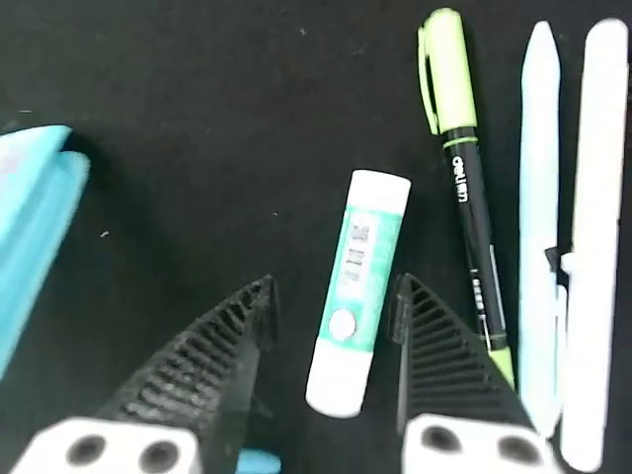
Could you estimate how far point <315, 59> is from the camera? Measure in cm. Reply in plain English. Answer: Point <315, 59> lies at roughly 17 centimeters from the camera.
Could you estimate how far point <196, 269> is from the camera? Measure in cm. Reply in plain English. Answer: Point <196, 269> lies at roughly 18 centimeters from the camera.
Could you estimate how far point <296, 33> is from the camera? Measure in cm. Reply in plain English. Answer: Point <296, 33> lies at roughly 17 centimeters from the camera.
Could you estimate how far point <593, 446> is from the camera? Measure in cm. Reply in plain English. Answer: Point <593, 446> lies at roughly 14 centimeters from the camera.
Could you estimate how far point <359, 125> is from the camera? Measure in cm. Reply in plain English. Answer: Point <359, 125> lies at roughly 17 centimeters from the camera.
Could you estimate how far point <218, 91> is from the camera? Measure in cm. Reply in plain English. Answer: Point <218, 91> lies at roughly 18 centimeters from the camera.
